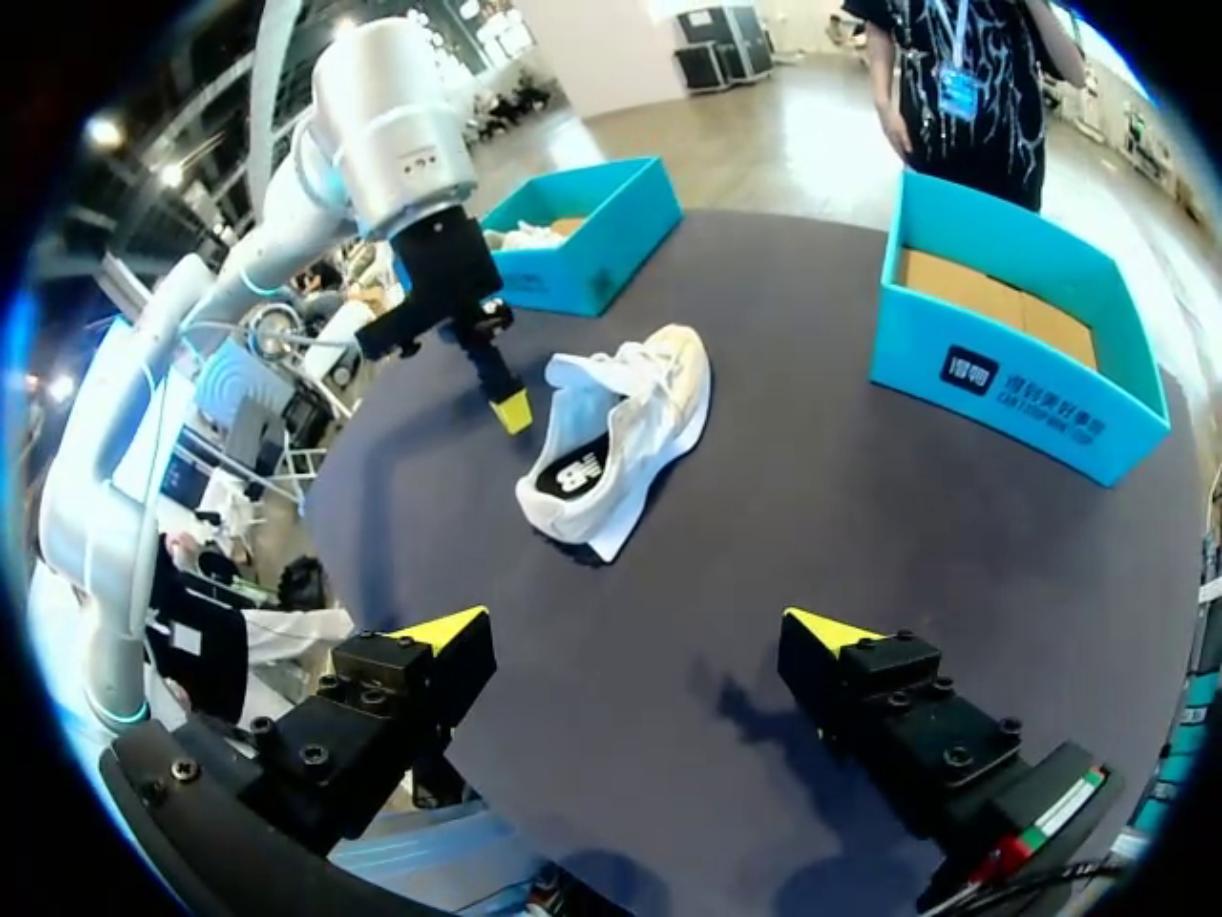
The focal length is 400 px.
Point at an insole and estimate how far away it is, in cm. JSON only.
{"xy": [575, 472], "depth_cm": 38.5}
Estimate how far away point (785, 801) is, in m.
0.248
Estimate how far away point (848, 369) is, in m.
0.412
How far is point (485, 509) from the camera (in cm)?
50.9
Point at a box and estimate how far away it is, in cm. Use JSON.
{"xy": [948, 354], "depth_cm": 28.7}
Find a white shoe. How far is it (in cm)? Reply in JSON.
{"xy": [631, 411], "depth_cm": 36.1}
